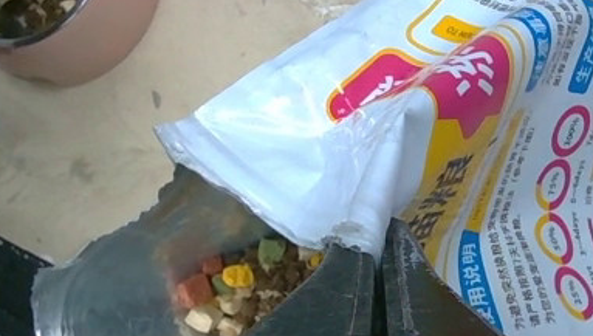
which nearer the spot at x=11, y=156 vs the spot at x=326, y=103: The spot at x=326, y=103
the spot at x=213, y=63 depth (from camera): 509 millimeters
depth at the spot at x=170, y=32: 529 millimeters
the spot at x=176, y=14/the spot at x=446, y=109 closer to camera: The spot at x=446, y=109
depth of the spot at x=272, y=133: 187 millimeters
